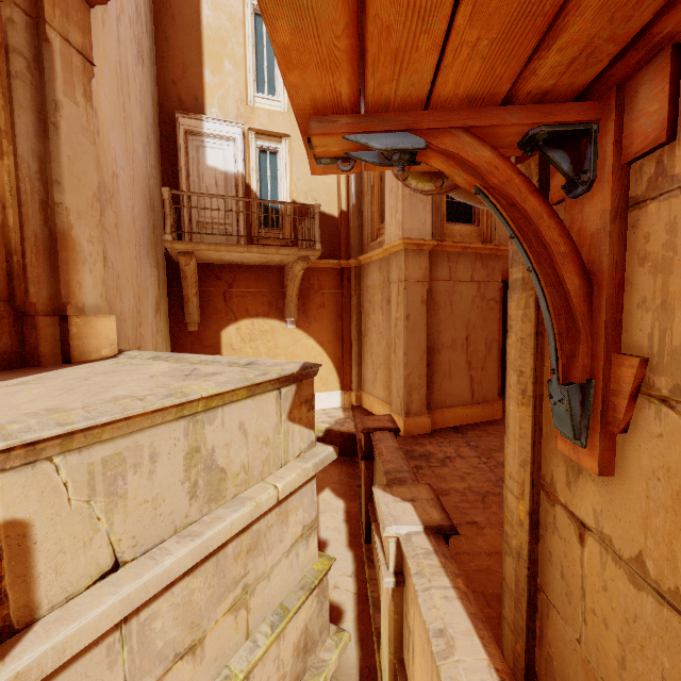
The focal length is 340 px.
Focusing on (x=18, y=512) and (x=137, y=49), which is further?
(x=137, y=49)

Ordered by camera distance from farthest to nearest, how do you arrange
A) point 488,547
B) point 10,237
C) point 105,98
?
point 105,98
point 488,547
point 10,237

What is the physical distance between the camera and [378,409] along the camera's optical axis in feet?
31.9

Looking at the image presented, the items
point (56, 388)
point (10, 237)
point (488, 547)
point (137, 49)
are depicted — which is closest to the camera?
point (56, 388)

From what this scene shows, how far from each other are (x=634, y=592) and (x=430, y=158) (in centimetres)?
192

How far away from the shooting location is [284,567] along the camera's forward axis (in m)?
3.18

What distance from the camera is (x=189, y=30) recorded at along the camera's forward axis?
29.4 ft

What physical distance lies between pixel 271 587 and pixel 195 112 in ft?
35.5

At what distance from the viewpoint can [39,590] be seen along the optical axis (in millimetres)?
1574

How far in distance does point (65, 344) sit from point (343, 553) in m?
5.18

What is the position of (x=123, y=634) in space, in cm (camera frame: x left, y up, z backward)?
(122, -165, -191)

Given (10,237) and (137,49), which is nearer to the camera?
(10,237)

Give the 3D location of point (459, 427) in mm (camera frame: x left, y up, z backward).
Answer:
(-3022, -2209, -8672)

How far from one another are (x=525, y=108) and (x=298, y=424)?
2859 millimetres

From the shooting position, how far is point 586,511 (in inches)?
61.8

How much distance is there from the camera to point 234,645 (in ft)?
8.69

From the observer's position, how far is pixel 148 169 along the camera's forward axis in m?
7.65

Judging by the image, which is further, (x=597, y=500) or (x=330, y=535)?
(x=330, y=535)

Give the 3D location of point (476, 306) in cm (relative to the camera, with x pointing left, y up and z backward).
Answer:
(-352, 87, -884)

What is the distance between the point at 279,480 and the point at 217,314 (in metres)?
7.60

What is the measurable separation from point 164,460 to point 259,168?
10143 mm

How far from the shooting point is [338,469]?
8.13 metres

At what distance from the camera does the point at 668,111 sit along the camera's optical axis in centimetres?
110
